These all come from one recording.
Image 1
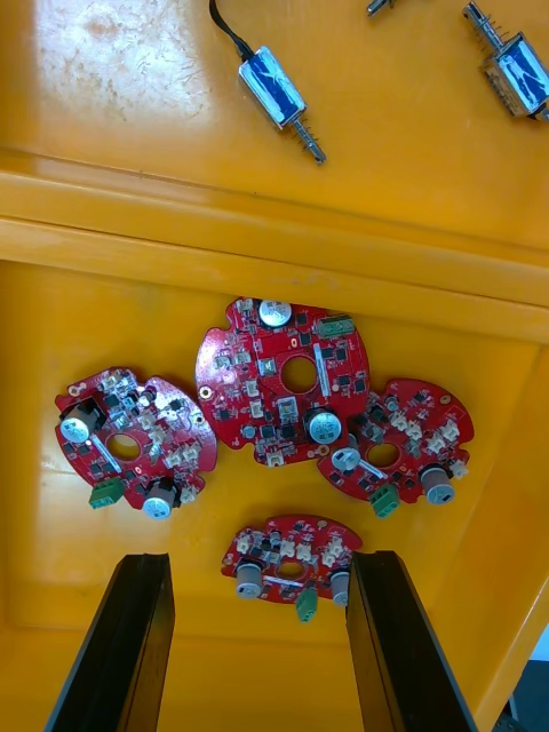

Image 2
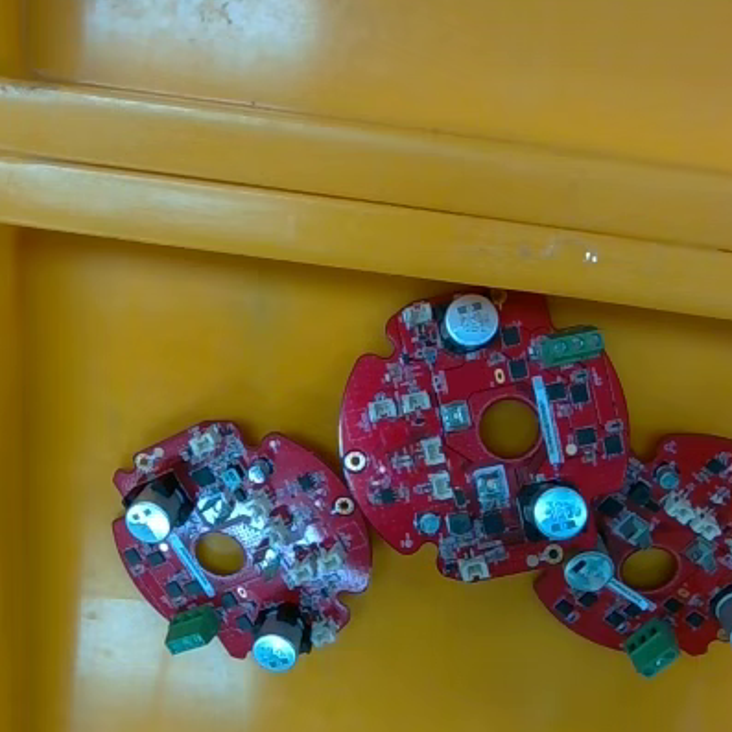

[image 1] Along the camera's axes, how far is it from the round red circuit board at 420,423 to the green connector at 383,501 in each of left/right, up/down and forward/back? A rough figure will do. left by 2 cm; down by 5 cm; forward by 2 cm
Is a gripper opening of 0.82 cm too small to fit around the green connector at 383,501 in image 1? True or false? true
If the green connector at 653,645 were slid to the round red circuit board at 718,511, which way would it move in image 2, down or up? up
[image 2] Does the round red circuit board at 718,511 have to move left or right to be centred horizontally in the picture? left
